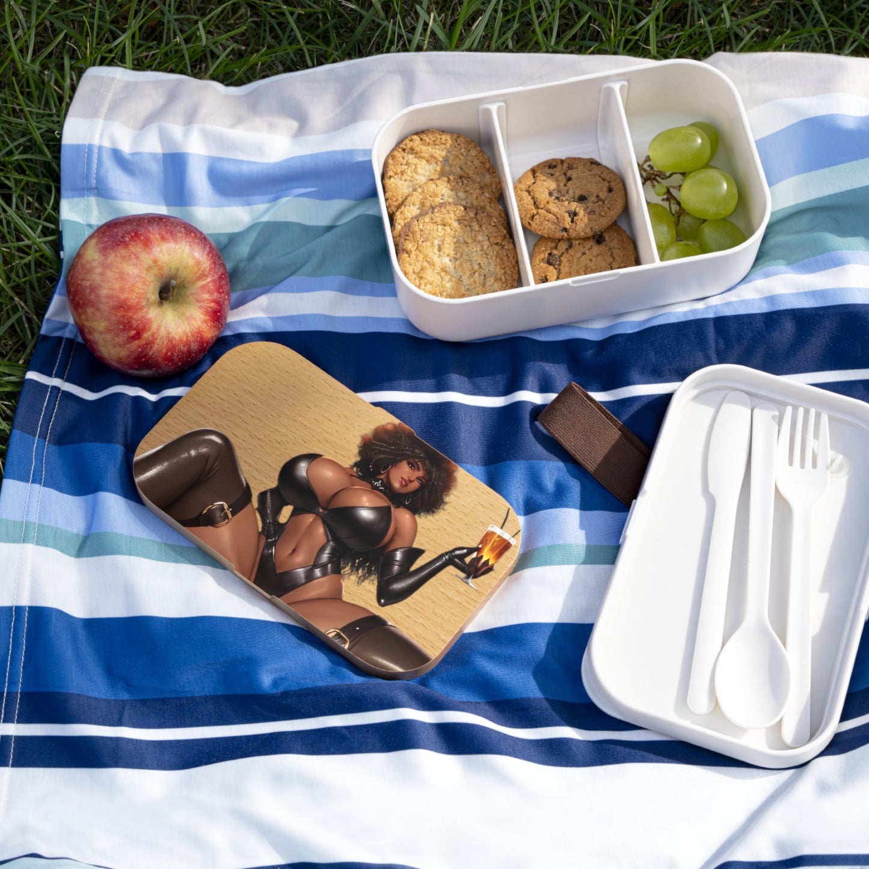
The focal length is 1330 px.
**From the camera, how far is the plastic spoon at (x=754, y=636) in cm?**
57.4 centimeters.

**How far off is the surface at (x=107, y=577) from whoever took this picture in cm?**
61.6 centimeters.

**Estimate the true distance between the plastic fork at (x=801, y=501) and the white plastic container at (x=614, y=144). Measure in cm.**
19.4 centimeters.

**Distance of the plastic fork at (x=801, y=501) from the lens in cm?**
59.2 centimeters.

